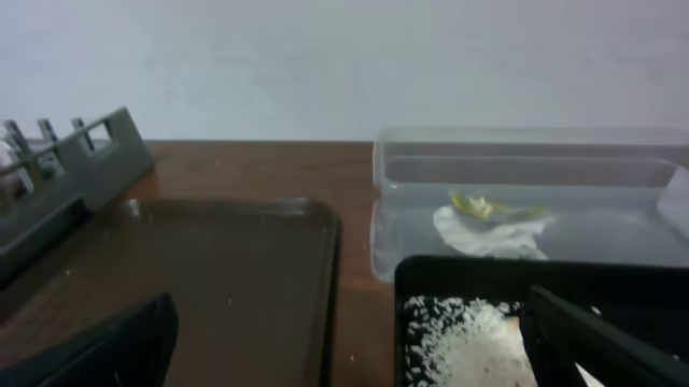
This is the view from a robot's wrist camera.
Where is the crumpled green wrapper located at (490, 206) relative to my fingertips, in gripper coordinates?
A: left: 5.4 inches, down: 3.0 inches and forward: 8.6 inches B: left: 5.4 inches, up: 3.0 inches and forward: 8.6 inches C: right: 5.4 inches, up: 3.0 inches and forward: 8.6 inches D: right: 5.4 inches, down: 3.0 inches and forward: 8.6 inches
D
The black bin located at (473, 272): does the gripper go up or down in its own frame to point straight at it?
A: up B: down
B
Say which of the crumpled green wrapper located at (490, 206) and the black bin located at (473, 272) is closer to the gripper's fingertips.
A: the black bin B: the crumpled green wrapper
A
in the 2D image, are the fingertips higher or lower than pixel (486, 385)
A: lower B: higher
B
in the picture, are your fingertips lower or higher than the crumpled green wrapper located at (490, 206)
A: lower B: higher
A
